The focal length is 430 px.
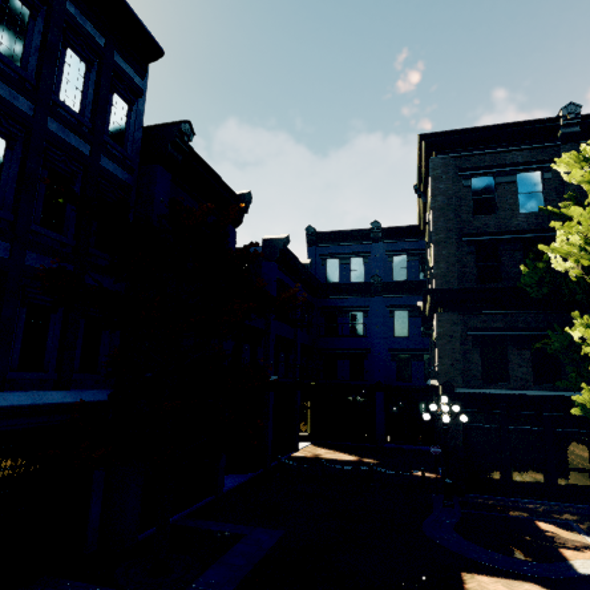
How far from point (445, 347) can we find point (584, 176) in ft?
26.0

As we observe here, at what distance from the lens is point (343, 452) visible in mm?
26135

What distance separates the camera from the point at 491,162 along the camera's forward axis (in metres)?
18.5

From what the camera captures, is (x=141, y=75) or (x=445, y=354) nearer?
(x=141, y=75)

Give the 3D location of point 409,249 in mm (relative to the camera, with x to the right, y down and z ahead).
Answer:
(8117, -3246, 30013)

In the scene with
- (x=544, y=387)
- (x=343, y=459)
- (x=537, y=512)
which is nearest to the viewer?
(x=537, y=512)

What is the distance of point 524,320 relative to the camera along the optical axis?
16974 millimetres

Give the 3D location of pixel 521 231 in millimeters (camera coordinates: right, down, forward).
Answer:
(9263, -2588, 17451)

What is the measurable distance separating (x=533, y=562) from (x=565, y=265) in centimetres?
853

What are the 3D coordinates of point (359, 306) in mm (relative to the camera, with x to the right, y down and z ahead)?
(4595, 782, 30218)

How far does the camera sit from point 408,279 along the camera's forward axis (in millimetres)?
29870

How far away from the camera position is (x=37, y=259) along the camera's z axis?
28.6ft

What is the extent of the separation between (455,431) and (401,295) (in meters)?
14.0

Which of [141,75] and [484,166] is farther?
[484,166]

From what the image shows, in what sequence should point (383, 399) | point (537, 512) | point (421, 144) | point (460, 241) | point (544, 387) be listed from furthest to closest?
point (383, 399) → point (421, 144) → point (460, 241) → point (544, 387) → point (537, 512)

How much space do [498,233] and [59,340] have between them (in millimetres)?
16394

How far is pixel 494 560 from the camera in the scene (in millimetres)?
10651

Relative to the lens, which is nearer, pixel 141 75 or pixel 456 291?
pixel 141 75

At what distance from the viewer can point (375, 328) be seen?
1165 inches

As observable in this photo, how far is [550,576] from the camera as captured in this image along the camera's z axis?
9.82 metres

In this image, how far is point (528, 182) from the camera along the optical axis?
59.3 feet

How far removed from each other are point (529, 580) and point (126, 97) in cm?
1565

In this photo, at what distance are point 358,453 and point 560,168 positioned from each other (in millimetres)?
19090
